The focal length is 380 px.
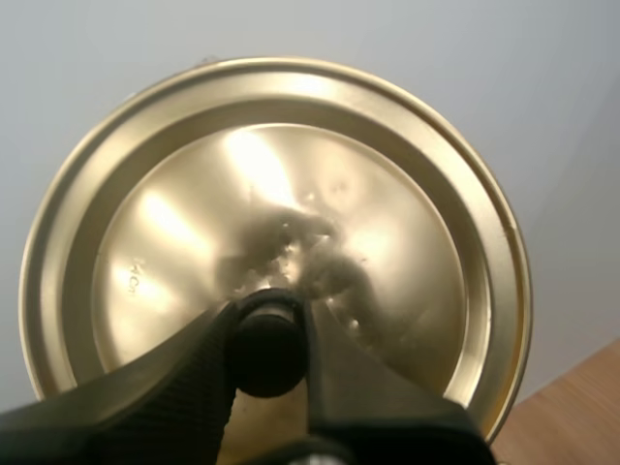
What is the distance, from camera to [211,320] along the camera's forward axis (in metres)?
0.106

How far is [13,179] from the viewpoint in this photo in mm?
296

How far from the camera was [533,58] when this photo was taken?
37.7cm

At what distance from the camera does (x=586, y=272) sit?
20.04 inches

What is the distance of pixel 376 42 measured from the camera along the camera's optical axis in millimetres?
332

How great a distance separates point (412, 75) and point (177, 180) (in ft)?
0.953

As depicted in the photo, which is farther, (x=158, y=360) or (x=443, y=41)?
(x=443, y=41)

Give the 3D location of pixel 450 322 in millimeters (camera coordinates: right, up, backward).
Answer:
(49, -33, -136)

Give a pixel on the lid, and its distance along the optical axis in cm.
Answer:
(387, 242), 13.4 cm

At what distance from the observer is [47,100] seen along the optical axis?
11.05 inches

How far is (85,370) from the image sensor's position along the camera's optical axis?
133 mm

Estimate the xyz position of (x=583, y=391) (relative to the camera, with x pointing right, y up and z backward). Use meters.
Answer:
(0.405, -0.244, -0.567)

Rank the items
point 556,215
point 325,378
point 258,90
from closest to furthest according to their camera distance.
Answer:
point 325,378 < point 258,90 < point 556,215

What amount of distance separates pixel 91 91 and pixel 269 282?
0.252m

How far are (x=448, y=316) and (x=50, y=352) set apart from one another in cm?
14.0

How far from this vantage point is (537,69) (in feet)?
1.258

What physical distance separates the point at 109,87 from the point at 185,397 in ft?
0.939

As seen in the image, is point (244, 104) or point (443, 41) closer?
point (244, 104)
